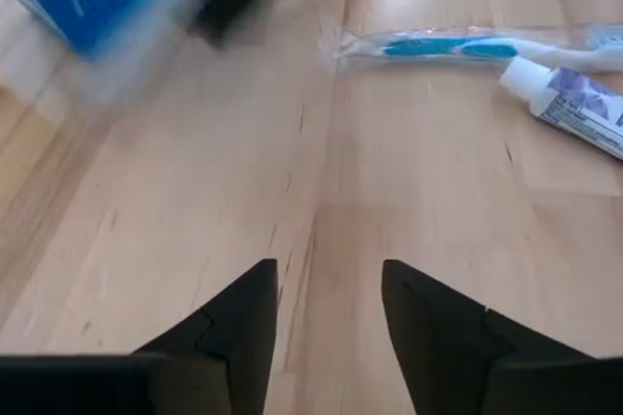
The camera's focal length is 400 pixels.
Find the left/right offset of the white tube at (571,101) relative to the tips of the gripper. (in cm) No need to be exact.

right 12 centimeters

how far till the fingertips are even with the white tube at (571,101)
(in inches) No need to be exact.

4 inches

